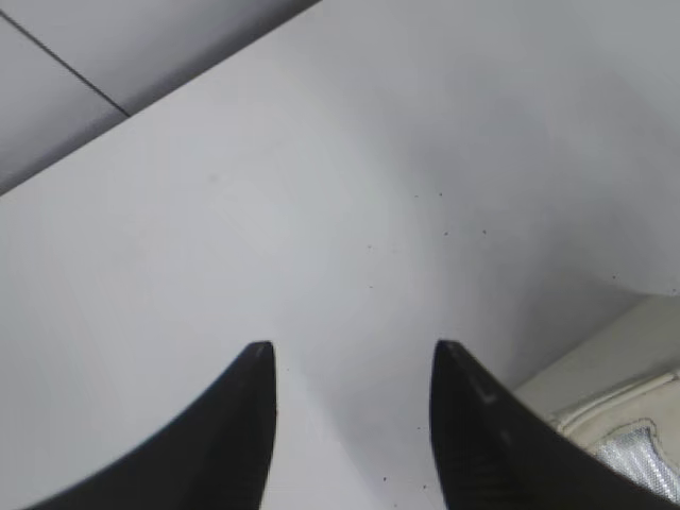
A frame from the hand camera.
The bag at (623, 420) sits two hundred thirty-nine millimetres from the camera.
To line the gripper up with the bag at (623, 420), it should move one hundred twenty-five millimetres to the right and ninety millimetres down.
